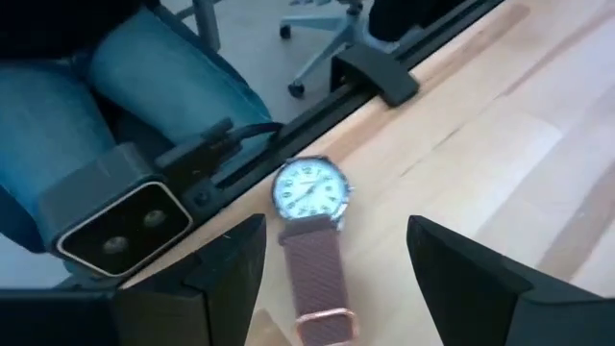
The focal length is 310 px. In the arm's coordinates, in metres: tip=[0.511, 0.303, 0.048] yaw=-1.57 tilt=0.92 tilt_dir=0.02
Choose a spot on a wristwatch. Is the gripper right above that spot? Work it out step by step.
Wristwatch: pixel (309, 196)
Where the gripper would land: (334, 254)
Offset right in the image ≈ -0.011 m
Offset up in the image ≈ 0.033 m
Image right, in the arm's axes = (cos(yaw), sin(yaw)) = (cos(-1.57), sin(-1.57)) = (0.001, -1.000)
Image up, in the arm's axes = (-sin(yaw), cos(yaw)) = (1.000, 0.001)
Move = offset right · image right + offset up · image up = -0.011 · (0.001, -1.000) + 0.033 · (1.000, 0.001) = (0.033, 0.011) m
Goal = tip + move = (0.511, 0.303) + (0.033, 0.011) = (0.544, 0.314) m
Length of the move = √(0.033² + 0.011²) = 0.035 m
Lined up (within 0.02 m)? 0.035 ≥ 0.02, so no
